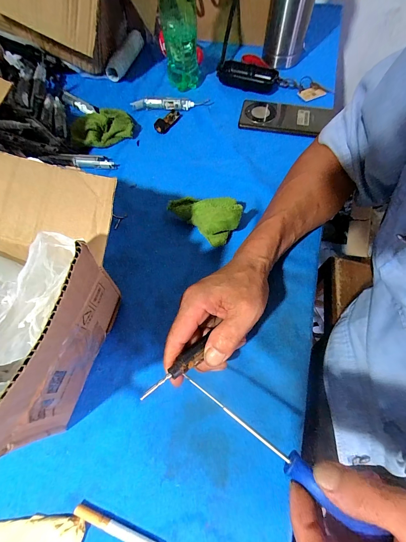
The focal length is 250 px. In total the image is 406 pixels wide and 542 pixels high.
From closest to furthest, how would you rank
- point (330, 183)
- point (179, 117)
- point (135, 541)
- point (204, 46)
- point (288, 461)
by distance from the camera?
1. point (288, 461)
2. point (135, 541)
3. point (330, 183)
4. point (179, 117)
5. point (204, 46)

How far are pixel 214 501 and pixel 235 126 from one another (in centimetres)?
52.4

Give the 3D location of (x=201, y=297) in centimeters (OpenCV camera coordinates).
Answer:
(-0.2, 2.5, 24.0)

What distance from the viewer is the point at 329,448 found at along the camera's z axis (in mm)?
353

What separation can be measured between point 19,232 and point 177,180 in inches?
9.49

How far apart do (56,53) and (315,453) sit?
0.831m

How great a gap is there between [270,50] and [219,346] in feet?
1.938

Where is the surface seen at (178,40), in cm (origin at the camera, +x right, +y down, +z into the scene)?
(-4.3, -40.2, 43.9)

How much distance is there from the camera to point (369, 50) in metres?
0.671

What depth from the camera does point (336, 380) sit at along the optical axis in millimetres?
367

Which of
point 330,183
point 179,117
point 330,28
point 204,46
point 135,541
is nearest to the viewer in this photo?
point 135,541

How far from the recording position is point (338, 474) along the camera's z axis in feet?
0.586

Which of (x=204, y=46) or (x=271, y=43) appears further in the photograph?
(x=204, y=46)

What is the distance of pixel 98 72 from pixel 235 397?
0.640 metres

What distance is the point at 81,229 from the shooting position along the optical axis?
0.758ft

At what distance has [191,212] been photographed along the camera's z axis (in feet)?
1.144

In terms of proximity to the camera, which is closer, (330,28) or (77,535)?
(77,535)

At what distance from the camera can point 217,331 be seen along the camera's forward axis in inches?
9.25

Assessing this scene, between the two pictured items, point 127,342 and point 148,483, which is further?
point 127,342

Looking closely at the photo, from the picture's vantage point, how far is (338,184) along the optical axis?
1.058 feet

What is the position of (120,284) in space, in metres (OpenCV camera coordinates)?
(-0.108, 0.018, 0.330)

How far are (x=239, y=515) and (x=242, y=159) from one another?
0.451 m

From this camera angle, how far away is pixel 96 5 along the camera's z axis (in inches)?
15.31
